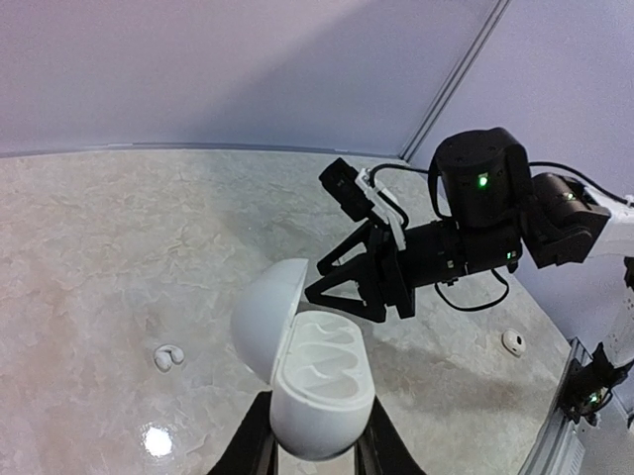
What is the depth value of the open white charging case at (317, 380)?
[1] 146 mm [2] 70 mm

[2] 70 mm

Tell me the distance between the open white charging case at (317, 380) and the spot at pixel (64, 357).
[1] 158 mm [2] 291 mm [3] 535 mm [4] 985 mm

[2] 291 mm

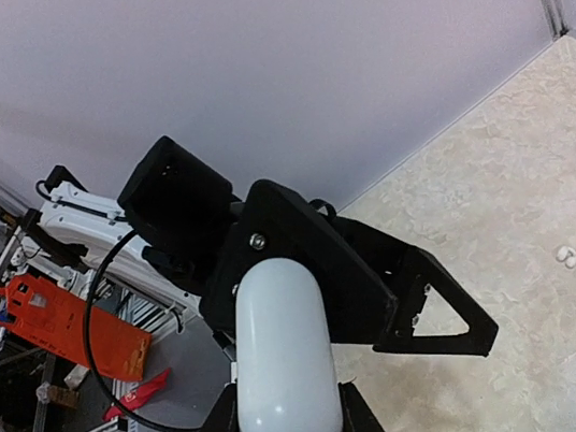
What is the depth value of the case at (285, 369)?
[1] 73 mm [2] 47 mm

[1] 73 mm

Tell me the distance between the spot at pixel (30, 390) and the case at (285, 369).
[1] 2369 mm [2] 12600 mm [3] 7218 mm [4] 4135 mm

[4] 4135 mm

